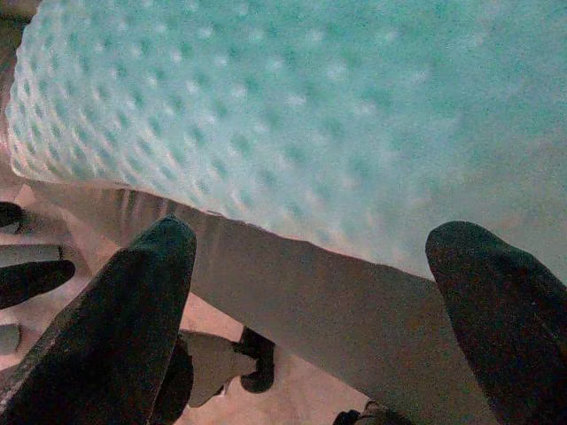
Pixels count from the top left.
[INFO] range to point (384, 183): 12.1cm
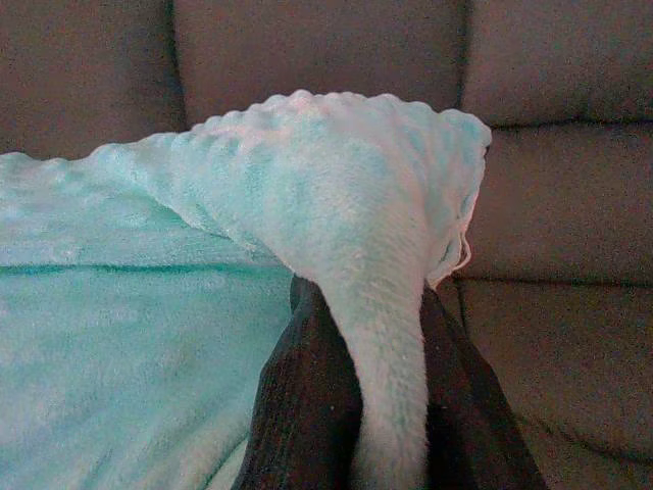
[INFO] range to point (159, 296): 11.1cm
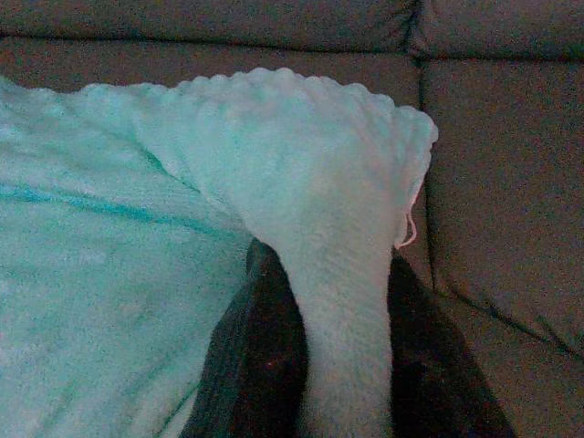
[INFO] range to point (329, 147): 7.5cm
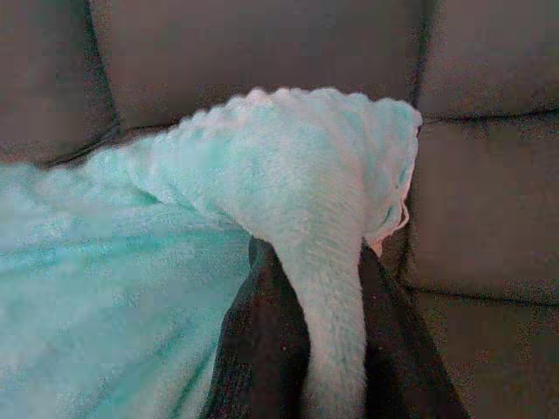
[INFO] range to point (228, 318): 6.4cm
